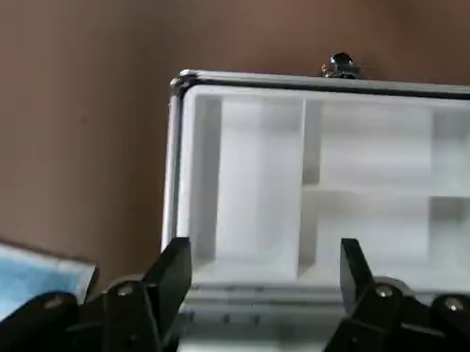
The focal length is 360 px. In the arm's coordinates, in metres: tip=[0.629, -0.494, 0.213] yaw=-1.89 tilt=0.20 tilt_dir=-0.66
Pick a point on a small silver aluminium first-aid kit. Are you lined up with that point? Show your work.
Small silver aluminium first-aid kit: at (335, 184)
Where the gripper would land: (267, 207)
Error right in the picture ≈ 0.055 m
Error up in the picture ≈ 0.018 m
Picture right, in the arm's axes = (cos(yaw), sin(yaw)) = (cos(-1.89), sin(-1.89)) = (-0.314, -0.949)
Picture up, in the arm's axes = (-sin(yaw), cos(yaw)) = (0.949, -0.314)
Move = error right · picture right + error up · picture up = 0.055 · (-0.314, -0.949) + 0.018 · (0.949, -0.314) = (0.000, -0.058) m
New position = tip + move = (0.629, -0.494) + (0.000, -0.058) = (0.629, -0.552) m
Length of the move = √(0.000² + (-0.058)²) = 0.058 m
Lined up (within 0.02 m)? 0.058 ≥ 0.02, so no
